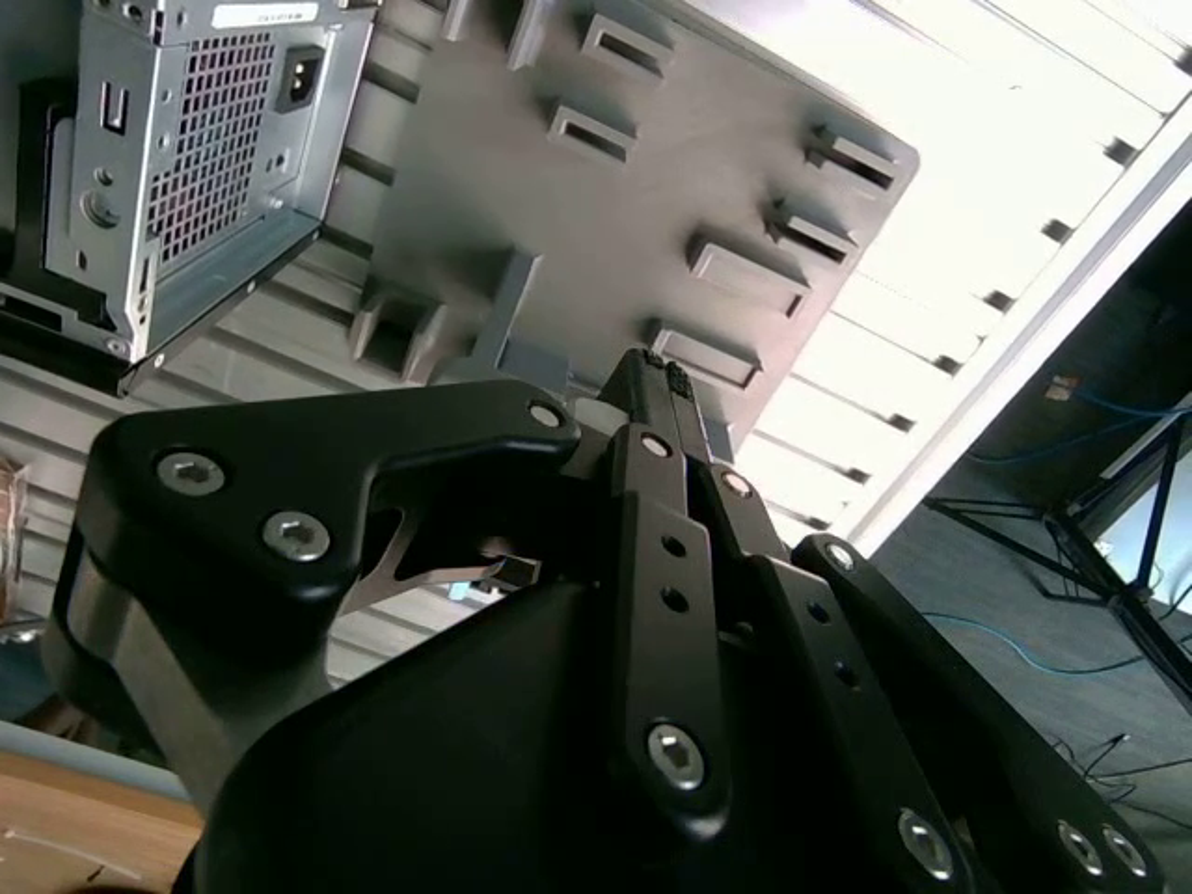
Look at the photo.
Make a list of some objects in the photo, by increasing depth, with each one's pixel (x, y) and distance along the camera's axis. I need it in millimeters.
metal computer case: [168, 157], 189 mm
gray plastic panel: [665, 170], 335 mm
black metal stand: [1127, 602], 1099 mm

